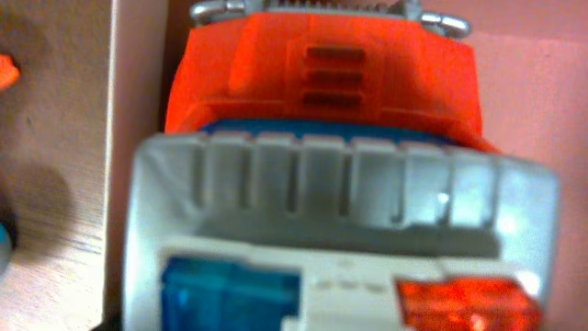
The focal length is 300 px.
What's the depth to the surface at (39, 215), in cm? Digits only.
19.1

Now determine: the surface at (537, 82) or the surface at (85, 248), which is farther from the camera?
surface at (85, 248)

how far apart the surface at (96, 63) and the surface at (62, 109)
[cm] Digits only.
3.7

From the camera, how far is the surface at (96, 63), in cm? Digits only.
16.5

